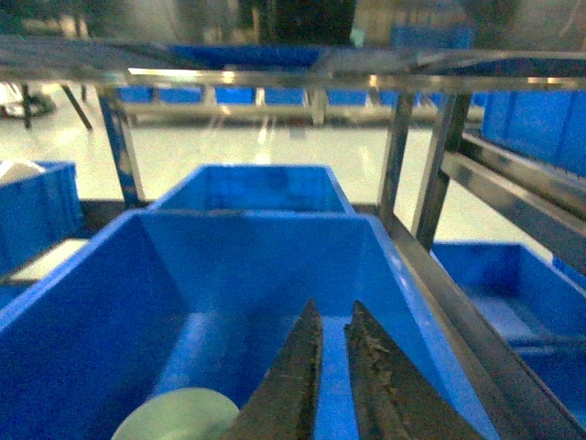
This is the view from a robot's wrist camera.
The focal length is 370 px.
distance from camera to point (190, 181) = 797 millimeters
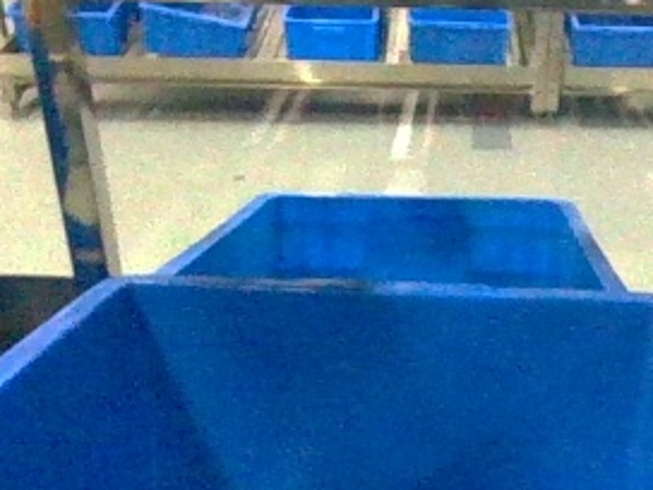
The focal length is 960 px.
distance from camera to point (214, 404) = 638 millimeters
